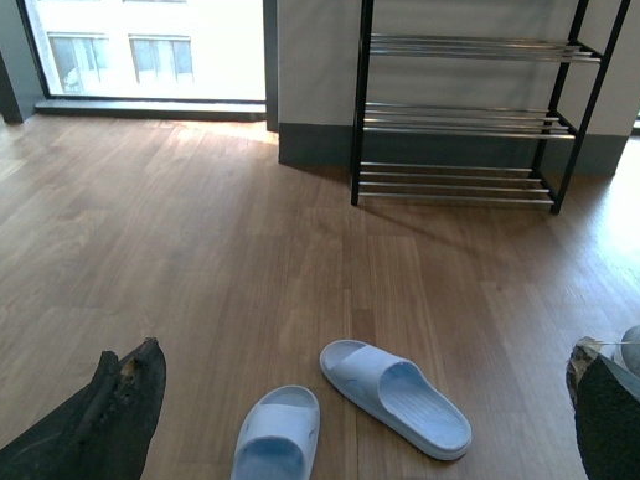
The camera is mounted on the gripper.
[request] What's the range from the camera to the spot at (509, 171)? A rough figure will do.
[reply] About 1391 millimetres from the camera.
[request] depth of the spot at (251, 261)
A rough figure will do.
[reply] About 995 millimetres.
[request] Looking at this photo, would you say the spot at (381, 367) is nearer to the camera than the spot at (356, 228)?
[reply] Yes.
